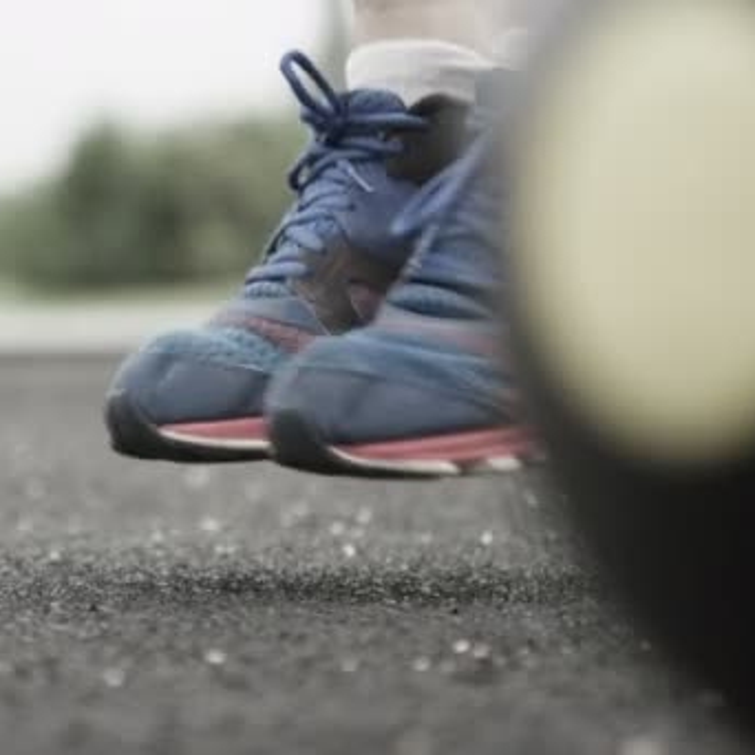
What's the depth to the blue sneaker near [292, 274]?
Approx. 1.44 metres
How far off is the shoe sole near [400, 453] from whoever took this picture?
Approx. 1.32 metres
